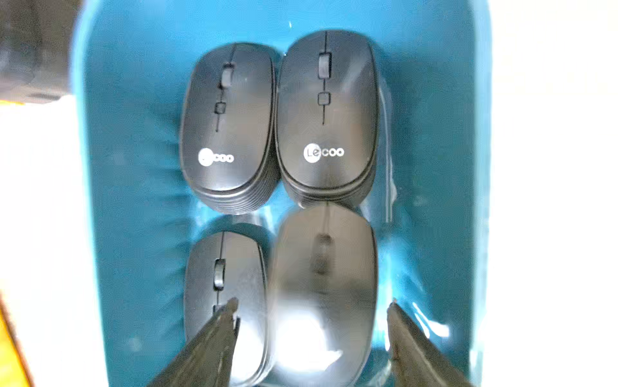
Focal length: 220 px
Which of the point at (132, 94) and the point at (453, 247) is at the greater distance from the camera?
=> The point at (132, 94)
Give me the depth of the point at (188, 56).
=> 12.8 centimetres
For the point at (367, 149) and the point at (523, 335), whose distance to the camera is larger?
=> The point at (523, 335)
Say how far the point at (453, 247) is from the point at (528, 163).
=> 9.2 centimetres
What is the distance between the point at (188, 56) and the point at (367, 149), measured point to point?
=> 11.6 centimetres
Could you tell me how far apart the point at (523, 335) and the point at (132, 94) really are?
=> 26.2 centimetres
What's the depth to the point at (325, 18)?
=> 11.6 centimetres
